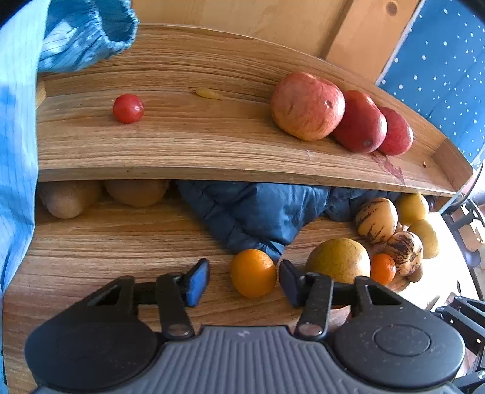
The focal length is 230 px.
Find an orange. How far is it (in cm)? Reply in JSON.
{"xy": [253, 273], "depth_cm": 14.4}
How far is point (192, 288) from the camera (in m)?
0.102
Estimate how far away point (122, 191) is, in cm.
15.3
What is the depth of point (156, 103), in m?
0.161
